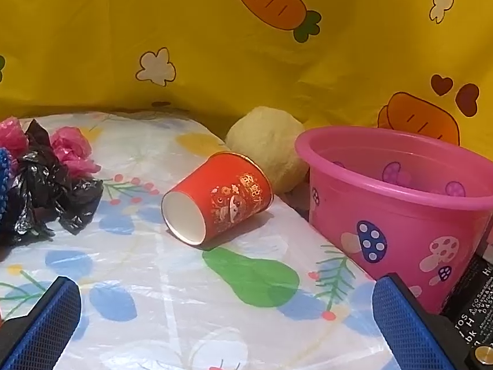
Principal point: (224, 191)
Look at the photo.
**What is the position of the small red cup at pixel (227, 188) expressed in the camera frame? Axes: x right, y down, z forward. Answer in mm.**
(3, 5, 306)

